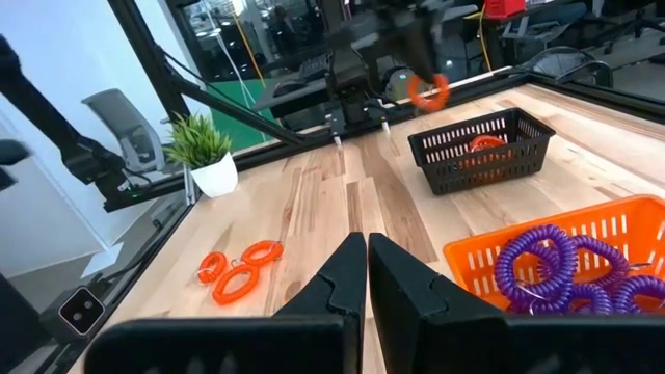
The spot at pixel (46, 60) lies at roughly 267.8 centimetres from the camera.
In camera coordinates, the spot at pixel (58, 86) has a depth of 274.3 centimetres.
Looking at the spot at pixel (589, 218) and the spot at pixel (644, 28), the camera sits closer to the spot at pixel (589, 218).
The estimated depth of the spot at pixel (97, 161) from the camera is 76.4 centimetres.
When the spot at pixel (554, 184) and the spot at pixel (395, 355) are compared by distance to the camera, the closer is the spot at pixel (395, 355).
The 3D distance between the spot at pixel (46, 60) and the spot at pixel (589, 218) comes to 366.3 centimetres.
